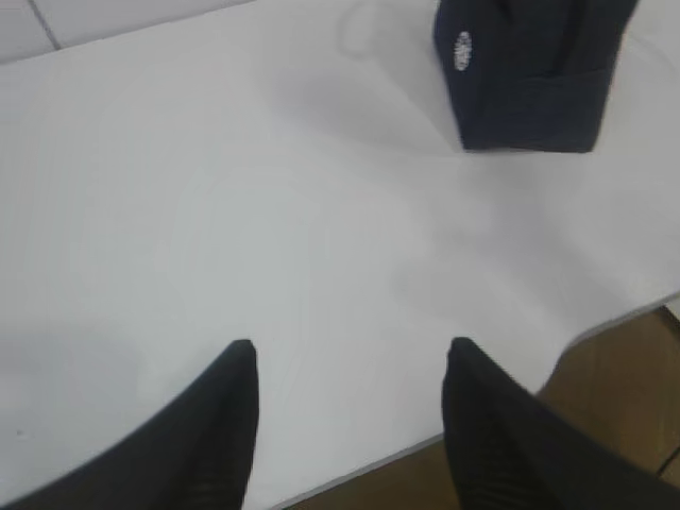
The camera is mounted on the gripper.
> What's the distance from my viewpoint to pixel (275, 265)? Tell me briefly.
From the viewpoint of this photo, pixel (275, 265) is 17.1 in away.
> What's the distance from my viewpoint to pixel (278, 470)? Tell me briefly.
From the viewpoint of this photo, pixel (278, 470) is 13.2 in away.
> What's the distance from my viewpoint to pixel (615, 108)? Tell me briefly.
From the viewpoint of this photo, pixel (615, 108) is 20.6 in away.
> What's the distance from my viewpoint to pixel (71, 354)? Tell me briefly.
From the viewpoint of this photo, pixel (71, 354) is 15.5 in away.
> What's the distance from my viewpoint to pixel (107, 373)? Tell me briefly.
From the viewpoint of this photo, pixel (107, 373) is 15.1 in away.
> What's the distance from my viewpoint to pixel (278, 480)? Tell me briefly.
From the viewpoint of this photo, pixel (278, 480) is 13.0 in away.
